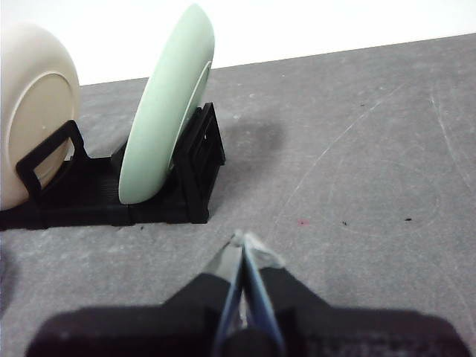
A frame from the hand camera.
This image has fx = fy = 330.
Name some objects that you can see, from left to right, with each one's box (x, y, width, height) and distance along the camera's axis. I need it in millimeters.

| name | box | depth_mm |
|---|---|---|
| beige plate | [0, 24, 79, 186] | 323 |
| green plate | [119, 4, 95, 200] | 240 |

